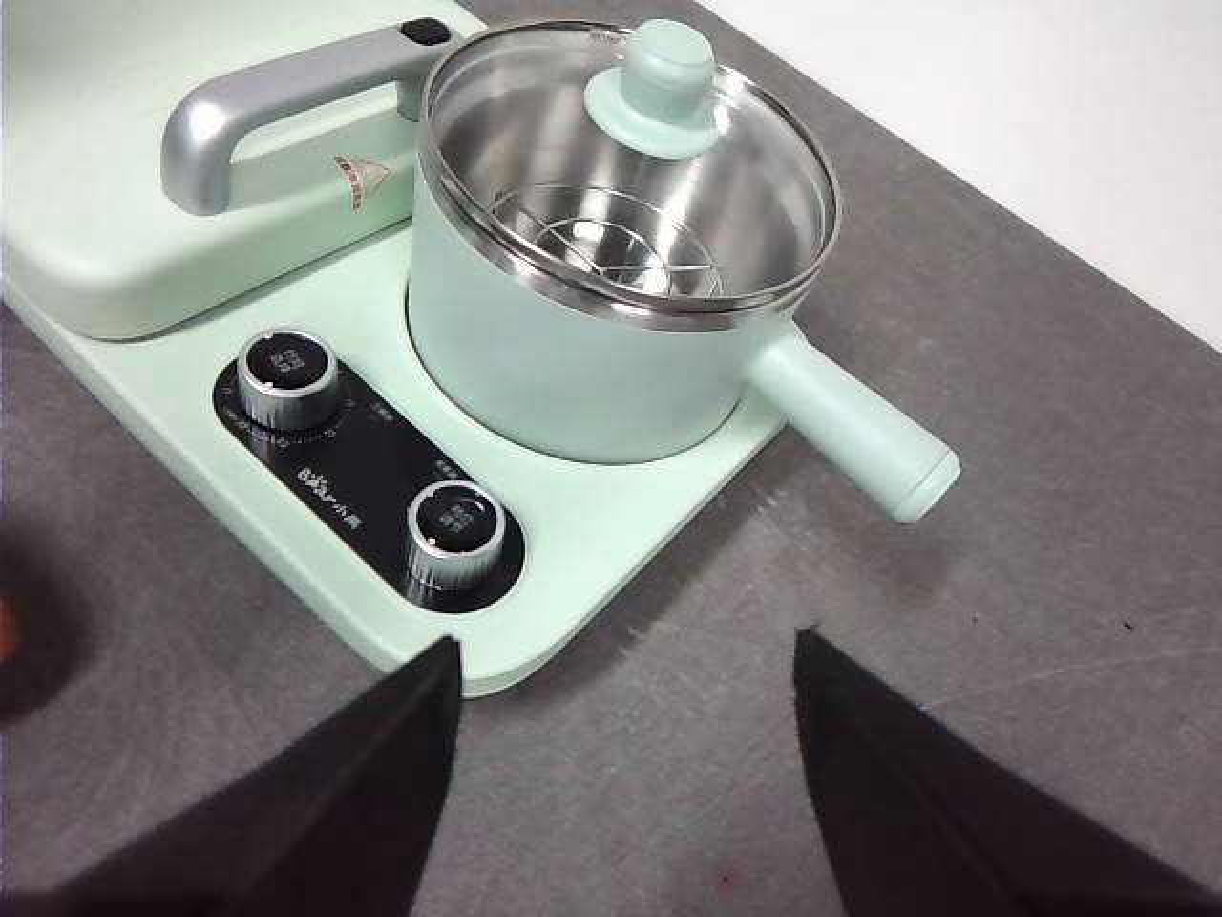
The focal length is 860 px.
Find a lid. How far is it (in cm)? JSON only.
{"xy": [621, 170], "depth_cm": 34.9}
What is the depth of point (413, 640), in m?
0.279
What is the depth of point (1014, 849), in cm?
7.1
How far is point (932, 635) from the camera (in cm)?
40.5
